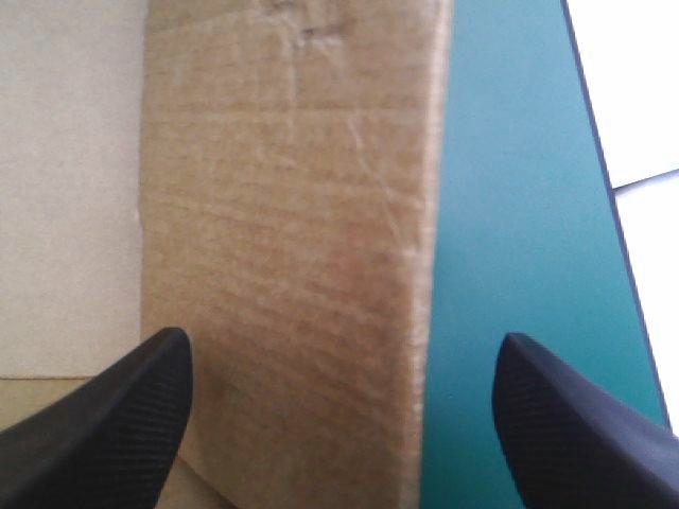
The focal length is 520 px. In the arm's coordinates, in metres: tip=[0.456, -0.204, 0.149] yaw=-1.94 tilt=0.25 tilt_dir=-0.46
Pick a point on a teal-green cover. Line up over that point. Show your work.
Teal-green cover: pixel (505, 161)
Going straight down, the gripper lands at: (336, 295)
Gap right in the image ≈ 0.060 m
Gap up in the image ≈ 0.051 m
Image right, in the arm's axes = (cos(yaw), sin(yaw)) = (cos(-1.94), sin(-1.94)) = (-0.361, -0.933)
Image up, in the arm's axes = (-sin(yaw), cos(yaw)) = (0.933, -0.361)
Move = gap right * image right + gap up * image up = 0.060 * (-0.361, -0.933) + 0.051 * (0.933, -0.361) = (0.026, -0.074) m
New position = tip + move = (0.456, -0.204) + (0.026, -0.074) = (0.482, -0.278) m
Distance to move = sqrt(0.026^2 + (-0.074)^2) = 0.078 m
Lined up before moving (within 0.02 m)? 0.078 >= 0.02, so no
